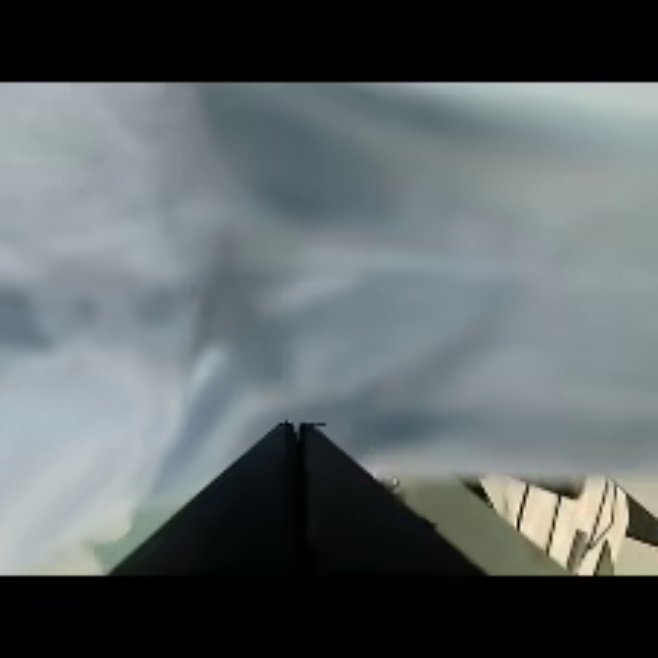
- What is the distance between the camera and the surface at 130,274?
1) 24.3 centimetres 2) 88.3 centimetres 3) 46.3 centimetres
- 1)
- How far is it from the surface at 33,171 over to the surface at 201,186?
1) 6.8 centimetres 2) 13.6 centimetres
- 1)
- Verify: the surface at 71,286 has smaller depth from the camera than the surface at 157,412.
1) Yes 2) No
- 1)
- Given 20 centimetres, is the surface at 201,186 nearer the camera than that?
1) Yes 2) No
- 2)
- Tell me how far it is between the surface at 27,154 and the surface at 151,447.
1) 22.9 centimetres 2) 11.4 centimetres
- 2)
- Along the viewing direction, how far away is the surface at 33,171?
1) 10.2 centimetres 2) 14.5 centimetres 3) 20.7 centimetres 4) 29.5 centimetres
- 3)
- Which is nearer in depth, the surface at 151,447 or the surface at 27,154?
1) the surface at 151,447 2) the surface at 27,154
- 2)
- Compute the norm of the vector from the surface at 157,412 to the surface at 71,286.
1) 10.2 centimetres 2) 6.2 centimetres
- 2)
